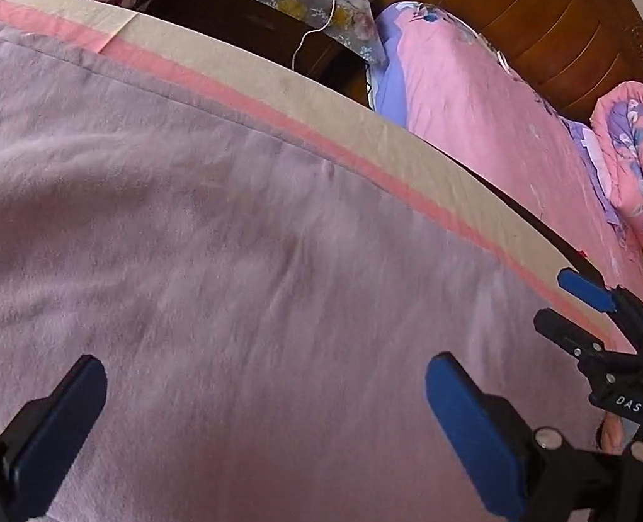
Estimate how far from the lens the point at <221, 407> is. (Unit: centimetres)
About 14.9 cm from the camera.
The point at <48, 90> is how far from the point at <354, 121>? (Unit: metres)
Somewhere around 0.203 m.
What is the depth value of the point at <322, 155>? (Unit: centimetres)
Looks like 23.8 cm.
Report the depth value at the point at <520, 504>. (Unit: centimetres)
It's 5.9 cm away.
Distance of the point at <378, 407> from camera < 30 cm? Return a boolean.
True
